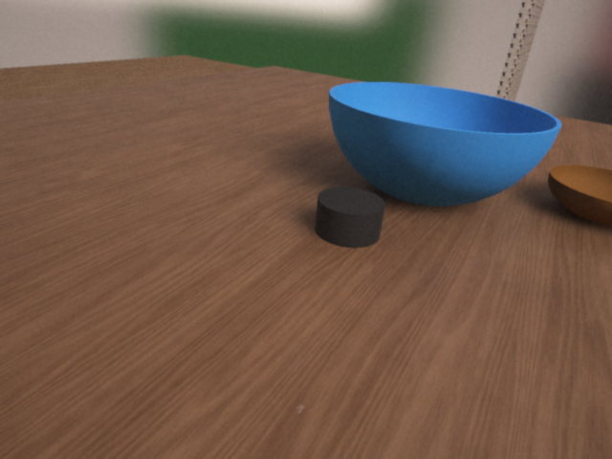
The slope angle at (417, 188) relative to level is 50°.
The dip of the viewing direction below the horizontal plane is 27°.
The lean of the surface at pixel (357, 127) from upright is 8°.
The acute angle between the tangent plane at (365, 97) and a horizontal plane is 81°.
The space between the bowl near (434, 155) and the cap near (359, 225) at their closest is 2 cm.
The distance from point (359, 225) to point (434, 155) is 7 cm.
